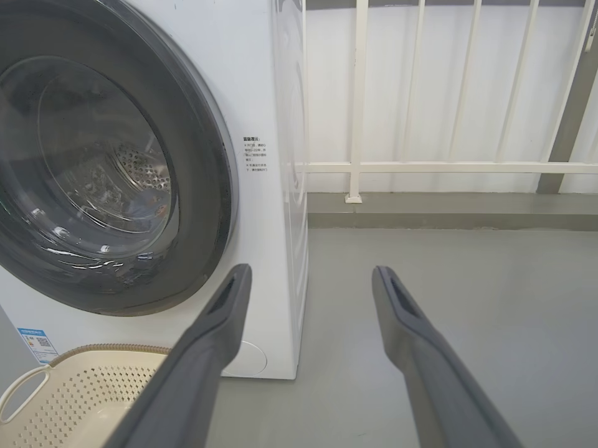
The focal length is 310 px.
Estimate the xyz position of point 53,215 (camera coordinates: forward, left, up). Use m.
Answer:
(0.501, 0.407, 0.014)

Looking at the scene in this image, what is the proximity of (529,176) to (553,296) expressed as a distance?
0.679 m

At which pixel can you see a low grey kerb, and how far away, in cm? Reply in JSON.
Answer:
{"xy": [496, 214], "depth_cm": 118.3}

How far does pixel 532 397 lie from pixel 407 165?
0.847 m

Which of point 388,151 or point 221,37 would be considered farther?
point 388,151

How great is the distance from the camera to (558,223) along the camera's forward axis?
1173 mm

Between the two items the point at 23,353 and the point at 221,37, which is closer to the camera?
the point at 221,37

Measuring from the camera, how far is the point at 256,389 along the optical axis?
596 millimetres

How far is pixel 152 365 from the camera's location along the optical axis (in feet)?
1.798

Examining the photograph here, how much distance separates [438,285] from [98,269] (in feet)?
2.760

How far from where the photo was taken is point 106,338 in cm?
58.4

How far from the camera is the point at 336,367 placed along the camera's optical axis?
2.101 feet

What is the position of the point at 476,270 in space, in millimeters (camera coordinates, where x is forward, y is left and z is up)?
(955, -562, -148)

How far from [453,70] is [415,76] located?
146 mm

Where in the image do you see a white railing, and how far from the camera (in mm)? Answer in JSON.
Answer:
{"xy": [465, 167], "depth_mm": 1189}

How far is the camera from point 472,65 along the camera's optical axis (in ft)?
3.490

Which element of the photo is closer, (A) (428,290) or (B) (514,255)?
(A) (428,290)

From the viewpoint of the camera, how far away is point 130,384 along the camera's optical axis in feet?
1.865

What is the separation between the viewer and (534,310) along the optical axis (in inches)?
30.35
